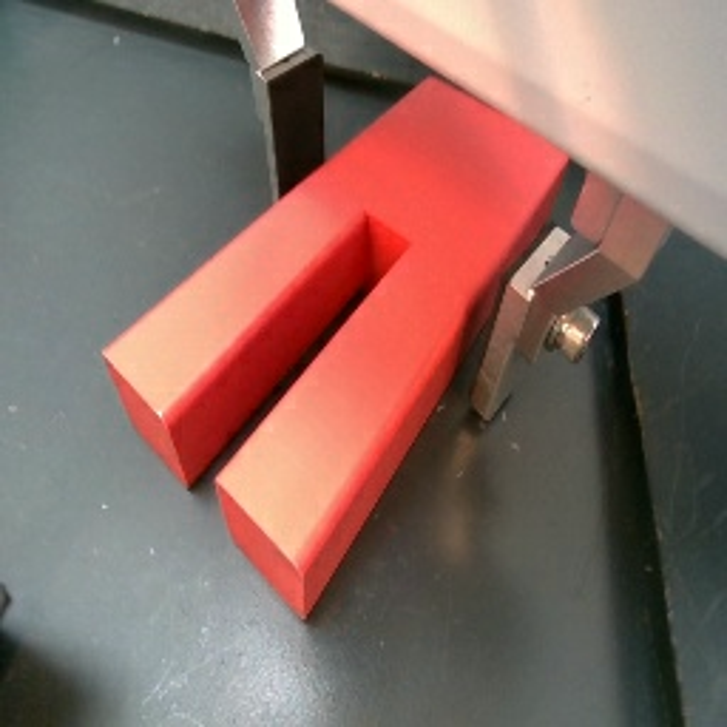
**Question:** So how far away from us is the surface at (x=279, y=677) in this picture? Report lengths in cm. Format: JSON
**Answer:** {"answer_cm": 9.6}

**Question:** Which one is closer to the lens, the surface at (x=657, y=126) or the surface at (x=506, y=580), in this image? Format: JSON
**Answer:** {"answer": "surface at (x=657, y=126)"}

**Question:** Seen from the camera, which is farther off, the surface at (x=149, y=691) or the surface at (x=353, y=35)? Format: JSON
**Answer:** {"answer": "surface at (x=353, y=35)"}

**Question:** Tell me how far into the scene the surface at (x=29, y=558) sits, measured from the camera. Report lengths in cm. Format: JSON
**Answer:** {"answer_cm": 10.4}

